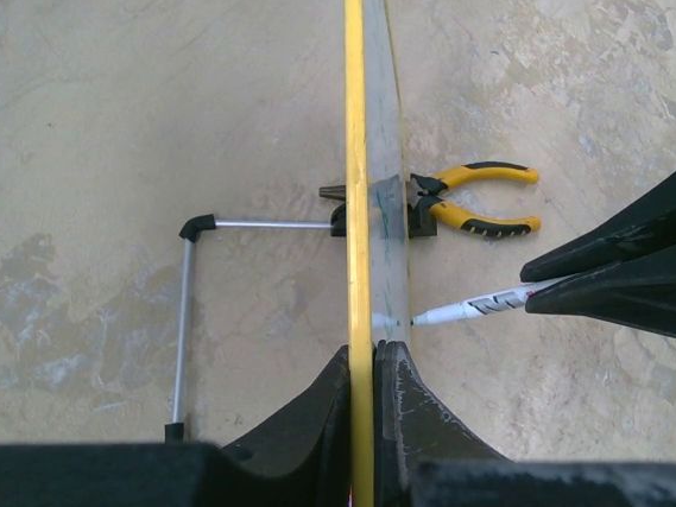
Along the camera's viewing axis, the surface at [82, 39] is 15.7 inches out.
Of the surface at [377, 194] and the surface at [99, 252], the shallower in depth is the surface at [377, 194].
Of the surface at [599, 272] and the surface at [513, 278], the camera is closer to the surface at [599, 272].
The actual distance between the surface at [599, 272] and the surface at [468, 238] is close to 6.5 inches.
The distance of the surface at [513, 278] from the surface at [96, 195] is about 11.6 inches.
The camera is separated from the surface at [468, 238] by 14.5 inches.
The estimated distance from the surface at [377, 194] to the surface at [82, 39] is 13.5 inches.
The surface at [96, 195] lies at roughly 14.3 inches from the camera.
